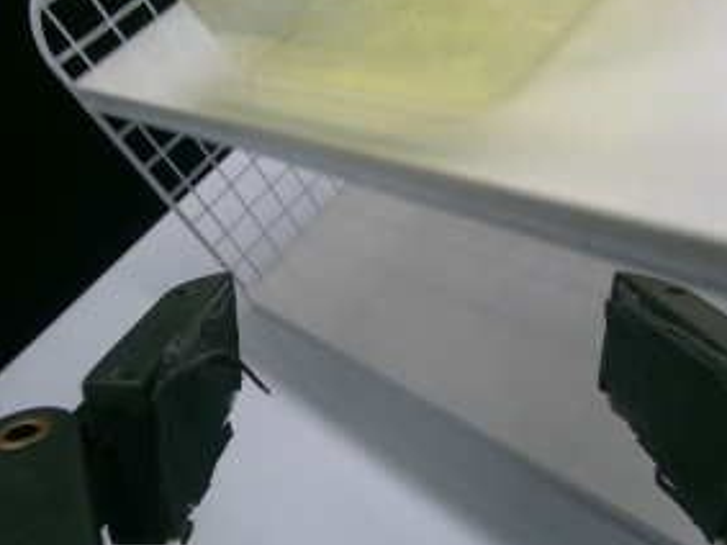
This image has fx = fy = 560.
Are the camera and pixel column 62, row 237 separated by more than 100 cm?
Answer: Nope.
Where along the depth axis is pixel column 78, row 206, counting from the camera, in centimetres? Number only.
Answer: 71.2
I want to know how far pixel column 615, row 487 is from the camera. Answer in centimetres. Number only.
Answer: 24.7
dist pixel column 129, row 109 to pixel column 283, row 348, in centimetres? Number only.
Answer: 19.6
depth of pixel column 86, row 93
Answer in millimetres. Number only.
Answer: 303
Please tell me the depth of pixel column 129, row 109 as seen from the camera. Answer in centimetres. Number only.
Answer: 27.1
